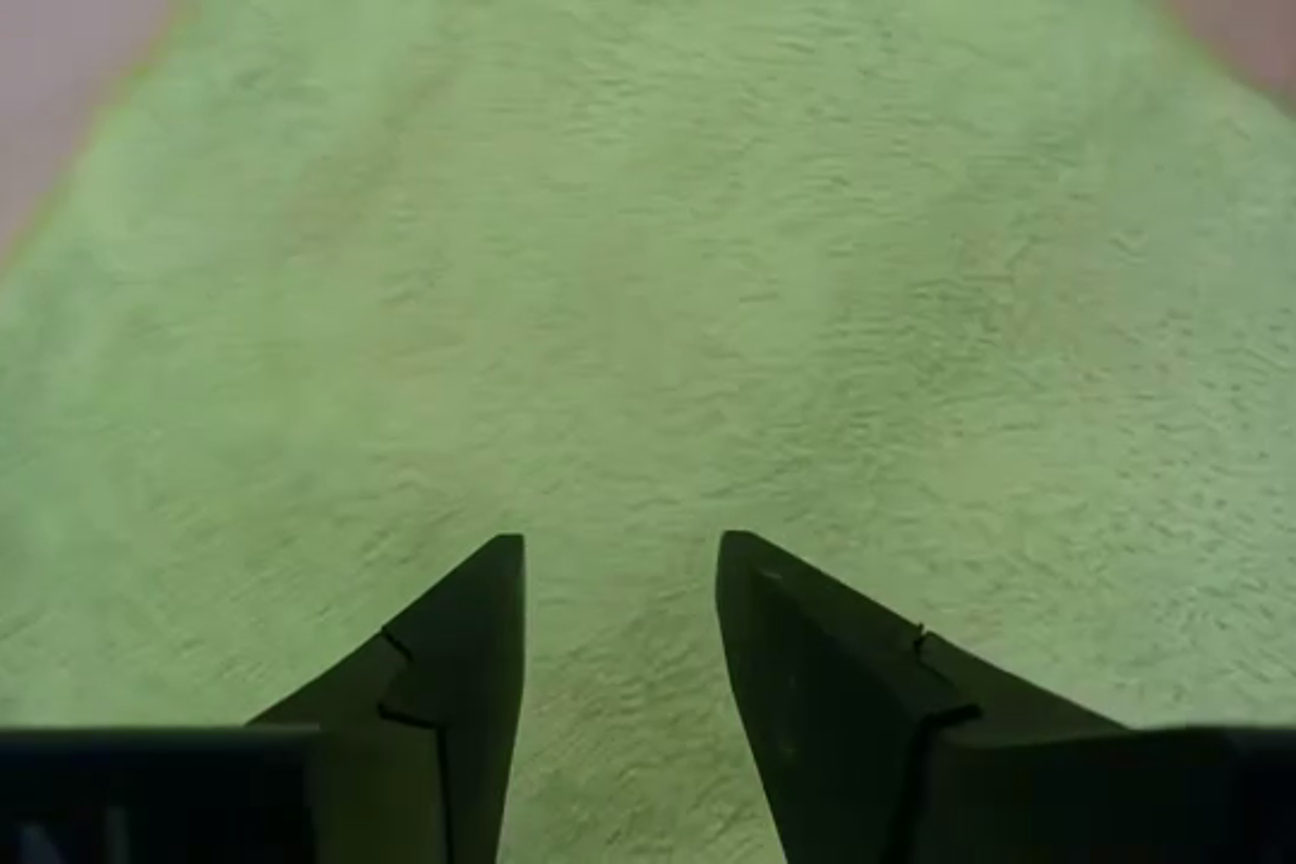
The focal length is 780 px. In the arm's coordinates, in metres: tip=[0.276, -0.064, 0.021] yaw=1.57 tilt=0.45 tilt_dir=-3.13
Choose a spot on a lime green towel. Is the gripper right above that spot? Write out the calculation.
Lime green towel: at (615, 277)
Going straight down, the gripper lands at: (596, 562)
Error right in the picture ~ 0.004 m
Error up in the picture ~ 0.053 m
Picture right, in the arm's axes = (cos(yaw), sin(yaw)) = (cos(1.57), sin(1.57)) = (0.001, 1.000)
Picture up, in the arm's axes = (-sin(yaw), cos(yaw)) = (-1.000, 0.001)
Move = error right * picture right + error up * picture up = 0.004 * (0.001, 1.000) + 0.053 * (-1.000, 0.001) = (-0.053, 0.004) m
Goal = tip + move = (0.276, -0.064) + (-0.053, 0.004) = (0.223, -0.060) m
Length of the move = sqrt((-0.053)**2 + 0.004**2) = 0.053 m
Lined up (within 0.02 m)? 0.053 >= 0.02, so no
